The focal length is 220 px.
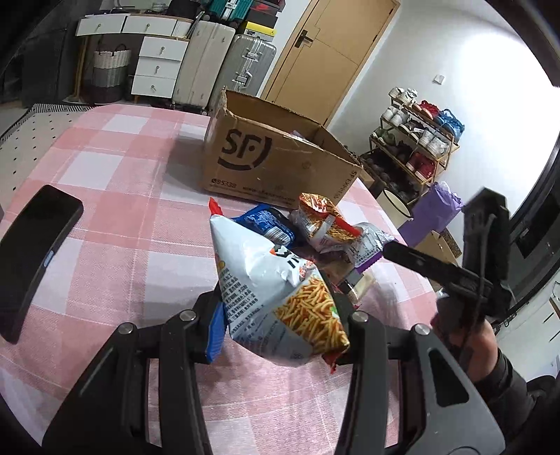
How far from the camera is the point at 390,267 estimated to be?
1.078 feet

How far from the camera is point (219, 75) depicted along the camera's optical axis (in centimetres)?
129.9

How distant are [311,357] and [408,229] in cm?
166.2

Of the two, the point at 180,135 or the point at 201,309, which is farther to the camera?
the point at 180,135

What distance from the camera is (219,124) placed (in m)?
0.20

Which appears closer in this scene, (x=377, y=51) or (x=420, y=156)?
(x=420, y=156)

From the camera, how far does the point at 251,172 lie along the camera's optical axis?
0.797 feet

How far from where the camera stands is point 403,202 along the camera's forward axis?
50.60 inches

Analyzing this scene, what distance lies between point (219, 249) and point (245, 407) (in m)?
0.13

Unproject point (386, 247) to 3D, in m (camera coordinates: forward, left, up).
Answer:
(0.175, -0.100, -0.021)

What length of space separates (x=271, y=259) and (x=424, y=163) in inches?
68.60

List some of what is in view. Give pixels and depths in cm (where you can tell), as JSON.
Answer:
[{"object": "open brown cardboard shipping box", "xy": [277, 165], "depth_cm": 24.0}, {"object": "pink-and-white checked tablecloth", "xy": [123, 168], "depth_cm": 22.3}, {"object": "black phone", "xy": [32, 259]}]

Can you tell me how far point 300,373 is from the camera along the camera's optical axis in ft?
0.51

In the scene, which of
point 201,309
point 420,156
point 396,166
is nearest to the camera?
point 201,309

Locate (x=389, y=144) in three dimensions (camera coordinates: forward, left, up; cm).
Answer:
(161.3, -100.1, 69.8)

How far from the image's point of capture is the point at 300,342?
2.92 inches

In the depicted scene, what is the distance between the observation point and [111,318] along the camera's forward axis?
4.68 inches

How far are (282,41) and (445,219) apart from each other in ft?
6.96
